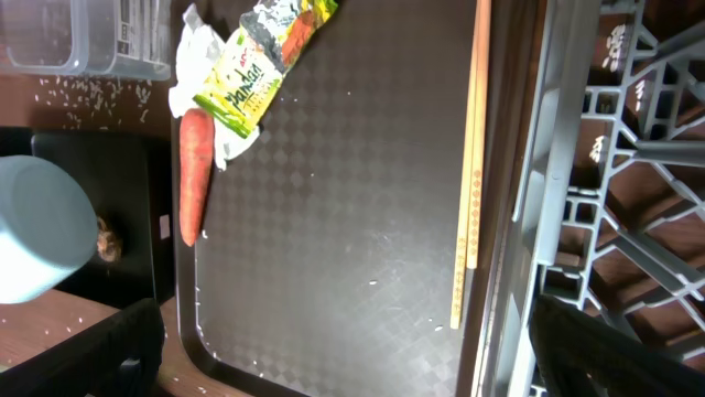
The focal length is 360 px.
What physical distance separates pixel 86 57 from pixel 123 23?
4.6 centimetres

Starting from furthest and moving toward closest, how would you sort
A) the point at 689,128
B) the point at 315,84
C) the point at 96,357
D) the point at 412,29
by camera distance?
the point at 315,84 > the point at 412,29 > the point at 689,128 > the point at 96,357

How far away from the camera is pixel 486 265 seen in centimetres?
25.4

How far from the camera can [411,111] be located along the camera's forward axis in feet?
0.87

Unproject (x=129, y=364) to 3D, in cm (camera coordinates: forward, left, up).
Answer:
(7.8, 4.8, -3.7)

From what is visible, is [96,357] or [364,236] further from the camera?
[364,236]

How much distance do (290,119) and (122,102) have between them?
214mm

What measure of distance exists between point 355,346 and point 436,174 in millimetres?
167

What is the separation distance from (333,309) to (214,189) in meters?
0.16

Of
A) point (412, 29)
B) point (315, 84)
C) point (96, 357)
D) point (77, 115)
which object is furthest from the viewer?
point (77, 115)

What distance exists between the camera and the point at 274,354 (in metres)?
0.35

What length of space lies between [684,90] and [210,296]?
1.329 ft

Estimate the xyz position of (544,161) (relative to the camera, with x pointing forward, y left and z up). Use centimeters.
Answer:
(18.6, -10.2, 1.8)

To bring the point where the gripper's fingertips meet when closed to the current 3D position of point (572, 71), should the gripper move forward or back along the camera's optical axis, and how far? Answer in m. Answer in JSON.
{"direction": "forward", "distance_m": 0.047}

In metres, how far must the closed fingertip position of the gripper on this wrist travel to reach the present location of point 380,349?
0.23

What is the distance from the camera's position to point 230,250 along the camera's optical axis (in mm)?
351

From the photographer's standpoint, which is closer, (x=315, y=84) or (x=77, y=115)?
(x=315, y=84)

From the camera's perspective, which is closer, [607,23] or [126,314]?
[126,314]

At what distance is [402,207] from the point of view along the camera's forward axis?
10.93 inches

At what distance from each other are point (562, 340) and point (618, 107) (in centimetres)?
18.1

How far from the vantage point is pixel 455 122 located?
0.831 feet

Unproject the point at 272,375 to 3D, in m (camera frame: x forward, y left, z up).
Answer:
(0.356, 0.076, -0.179)

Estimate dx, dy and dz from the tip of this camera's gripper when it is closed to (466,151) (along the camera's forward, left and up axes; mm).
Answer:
(157, -83, 66)

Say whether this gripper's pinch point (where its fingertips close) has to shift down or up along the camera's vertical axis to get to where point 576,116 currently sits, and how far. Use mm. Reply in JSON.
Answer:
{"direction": "up", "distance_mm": 67}

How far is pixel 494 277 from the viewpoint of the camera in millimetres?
251

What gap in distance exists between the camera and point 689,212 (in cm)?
19.2

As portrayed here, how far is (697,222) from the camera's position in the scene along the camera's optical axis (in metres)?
0.21
